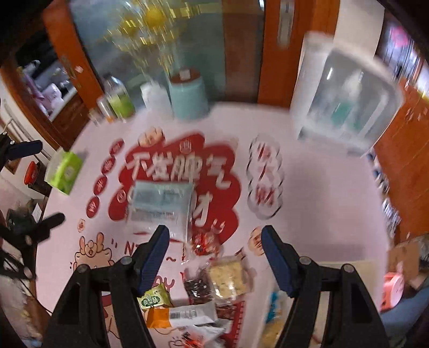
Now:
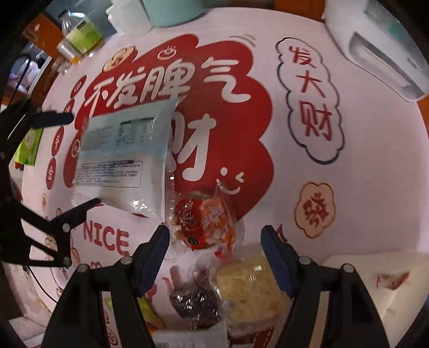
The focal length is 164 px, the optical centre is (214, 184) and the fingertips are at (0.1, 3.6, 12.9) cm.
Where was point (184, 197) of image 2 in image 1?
[196, 232]
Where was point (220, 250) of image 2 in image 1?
[212, 257]
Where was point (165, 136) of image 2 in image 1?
[188, 204]
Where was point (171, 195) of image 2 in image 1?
[190, 232]
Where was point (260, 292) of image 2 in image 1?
[234, 279]
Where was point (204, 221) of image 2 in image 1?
[206, 242]
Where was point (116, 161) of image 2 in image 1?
[161, 211]
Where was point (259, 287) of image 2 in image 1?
[233, 277]
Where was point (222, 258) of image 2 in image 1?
[213, 263]
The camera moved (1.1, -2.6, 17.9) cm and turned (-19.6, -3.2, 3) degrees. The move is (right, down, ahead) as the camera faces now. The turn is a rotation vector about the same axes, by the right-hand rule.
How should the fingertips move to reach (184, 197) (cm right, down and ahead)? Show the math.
Same point in image 1: (196, 232)
Lens distortion: small
Corrected for the turn = (196, 232) rotated by (19.6, 3.2, -3) degrees = (207, 175)
Disparity in x = 207 - 184 = 23 px
Pixels from centre = 207 - 214 = -7 px
Depth = (focal length · move right - pixels from centre · move ahead) / disparity = (164 · 1.1 - (-7) · 17.9) / 23 = (180.4 - (-125.3)) / 23 = 305.7 / 23 = 13.3 cm
Right of the camera = (x - centre x) · depth / focal length = (184 - 214) · 13.3 / 164 = -2.4 cm
Down from the camera = (y - centre y) · depth / focal length = (197 - 184) · 13.3 / 164 = 1.1 cm
From the fingertips = (right, down, depth) - fingertips = (-2.4, 1.1, 13.3) - (0.1, 3.6, 12.9) = (-2.5, -2.5, 0.4) cm
Between the fingers? no
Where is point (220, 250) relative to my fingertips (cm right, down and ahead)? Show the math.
Same point in image 1: (212, 257)
Lens distortion: too large to triangulate
Depth by eye ≈ 14.1 cm
Right of the camera ≈ 0.5 cm
Down from the camera ≈ 6.0 cm
From the fingertips = (right, down, depth) - fingertips = (0.5, 6.0, 14.1) - (0.1, 3.6, 12.9) = (0.4, 2.4, 1.2) cm
Between the fingers? no
